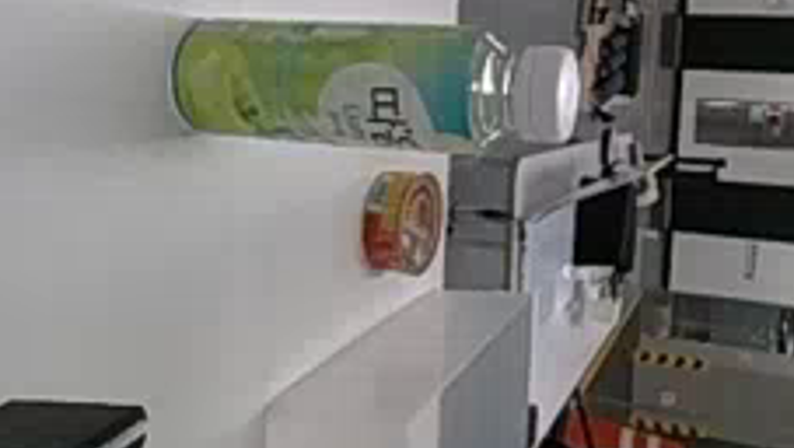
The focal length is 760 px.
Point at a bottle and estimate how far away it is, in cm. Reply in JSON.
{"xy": [334, 82], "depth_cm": 31.5}
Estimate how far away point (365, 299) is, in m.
0.538
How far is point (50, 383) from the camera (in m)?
0.290
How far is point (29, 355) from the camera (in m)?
0.280
